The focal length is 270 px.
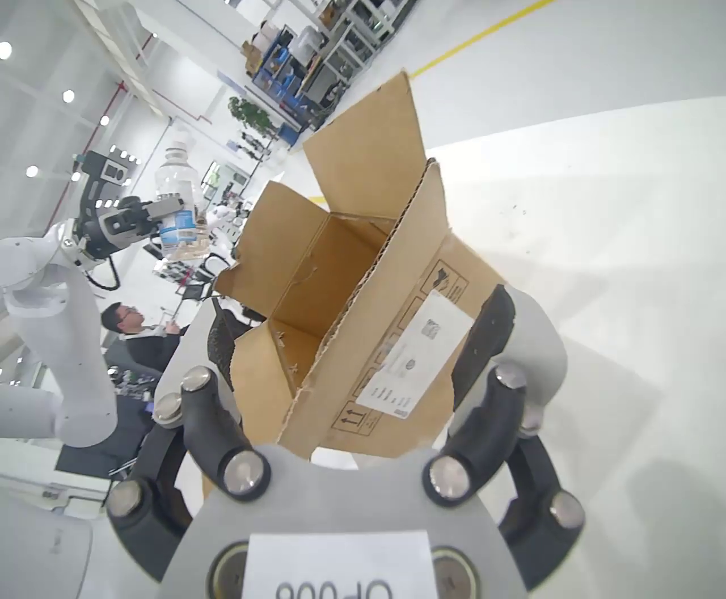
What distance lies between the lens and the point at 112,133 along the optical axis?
18.185ft

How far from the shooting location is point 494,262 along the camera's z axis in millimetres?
358

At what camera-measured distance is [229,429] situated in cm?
6.8

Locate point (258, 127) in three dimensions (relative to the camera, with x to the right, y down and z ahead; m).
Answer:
(-2.085, -3.488, 5.745)

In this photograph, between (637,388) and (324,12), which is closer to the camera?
(637,388)

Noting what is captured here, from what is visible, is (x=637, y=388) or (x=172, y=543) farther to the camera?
(x=637, y=388)

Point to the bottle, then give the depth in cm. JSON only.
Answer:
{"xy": [172, 181], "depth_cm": 39.7}

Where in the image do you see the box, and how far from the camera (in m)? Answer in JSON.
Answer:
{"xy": [340, 268], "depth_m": 0.417}

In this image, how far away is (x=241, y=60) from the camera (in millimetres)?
5056

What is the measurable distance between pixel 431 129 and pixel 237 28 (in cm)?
562.8

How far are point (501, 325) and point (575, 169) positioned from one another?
1.215 ft

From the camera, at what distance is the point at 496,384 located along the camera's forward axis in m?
0.07

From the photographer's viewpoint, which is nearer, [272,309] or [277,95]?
[272,309]

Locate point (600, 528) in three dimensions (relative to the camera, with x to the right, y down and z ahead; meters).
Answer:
(0.186, 0.180, 0.180)

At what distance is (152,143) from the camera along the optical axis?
5.93 meters

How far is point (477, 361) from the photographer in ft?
0.30

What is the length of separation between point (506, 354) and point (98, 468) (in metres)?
7.20

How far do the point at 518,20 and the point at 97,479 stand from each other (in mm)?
8409

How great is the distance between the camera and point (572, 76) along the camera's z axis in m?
1.12
